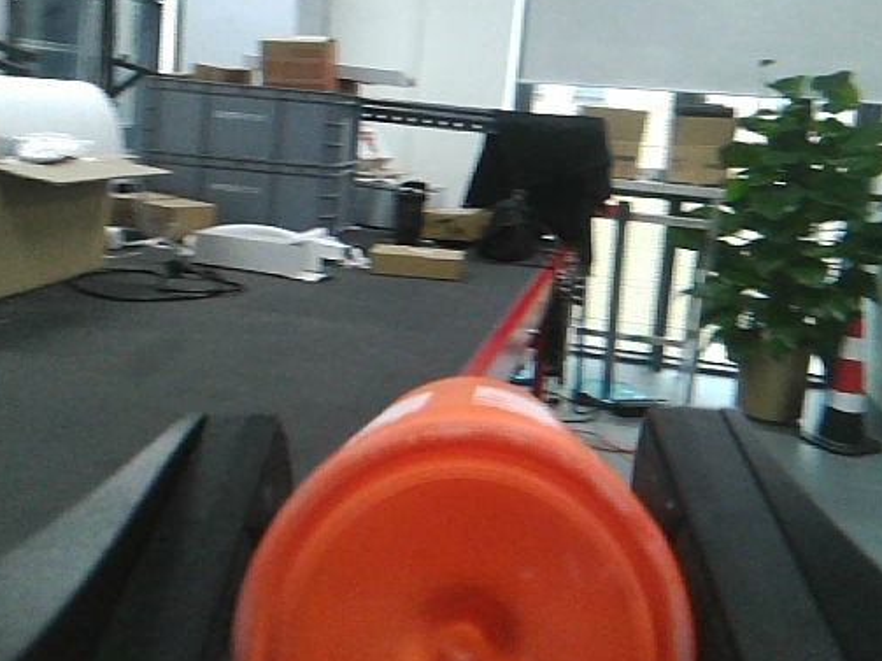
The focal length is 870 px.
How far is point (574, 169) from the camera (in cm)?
263.9
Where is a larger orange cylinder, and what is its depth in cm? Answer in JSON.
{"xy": [469, 575], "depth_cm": 8.8}
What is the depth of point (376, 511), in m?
0.089
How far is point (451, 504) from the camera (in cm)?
8.9
